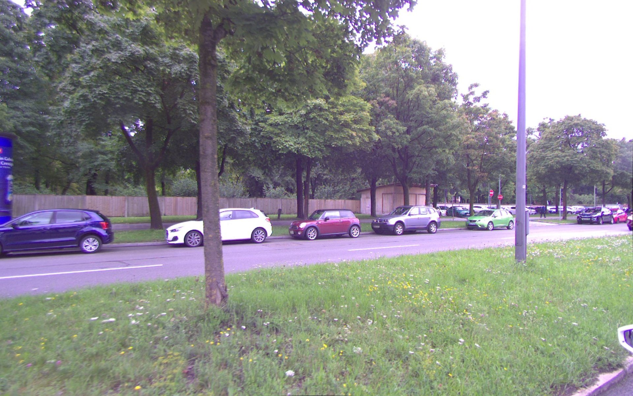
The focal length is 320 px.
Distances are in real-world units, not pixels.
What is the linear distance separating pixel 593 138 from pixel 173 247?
129 ft

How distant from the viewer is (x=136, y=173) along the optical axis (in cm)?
2108

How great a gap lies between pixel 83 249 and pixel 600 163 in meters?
45.0

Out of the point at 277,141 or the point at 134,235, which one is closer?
the point at 134,235

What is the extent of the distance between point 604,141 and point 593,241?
97.6 ft

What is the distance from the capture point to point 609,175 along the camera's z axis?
37.9 meters

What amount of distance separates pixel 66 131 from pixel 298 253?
1140cm

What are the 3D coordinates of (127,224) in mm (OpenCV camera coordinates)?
(-11133, 1321, 18859)

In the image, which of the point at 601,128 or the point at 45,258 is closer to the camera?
the point at 45,258

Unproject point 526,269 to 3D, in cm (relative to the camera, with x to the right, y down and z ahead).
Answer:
(380, 122, 595)

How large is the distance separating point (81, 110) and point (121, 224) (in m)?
9.11

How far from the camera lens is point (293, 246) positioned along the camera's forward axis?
11726 mm

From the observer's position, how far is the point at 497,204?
42.8 meters

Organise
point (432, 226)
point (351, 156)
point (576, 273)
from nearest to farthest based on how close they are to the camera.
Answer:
point (576, 273) → point (432, 226) → point (351, 156)

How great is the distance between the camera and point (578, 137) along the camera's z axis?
109 ft

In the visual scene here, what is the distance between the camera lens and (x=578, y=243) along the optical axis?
31.8 ft

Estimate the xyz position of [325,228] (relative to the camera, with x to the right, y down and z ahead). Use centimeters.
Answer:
(33, 132, 1566)

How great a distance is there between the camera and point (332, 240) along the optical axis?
14058 mm

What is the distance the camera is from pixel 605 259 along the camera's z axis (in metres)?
7.06

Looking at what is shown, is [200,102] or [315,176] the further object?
[315,176]

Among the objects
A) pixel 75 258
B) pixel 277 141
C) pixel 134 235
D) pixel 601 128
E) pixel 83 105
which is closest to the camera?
pixel 75 258

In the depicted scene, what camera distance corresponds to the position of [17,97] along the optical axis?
28232mm

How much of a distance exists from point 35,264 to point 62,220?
9.26ft
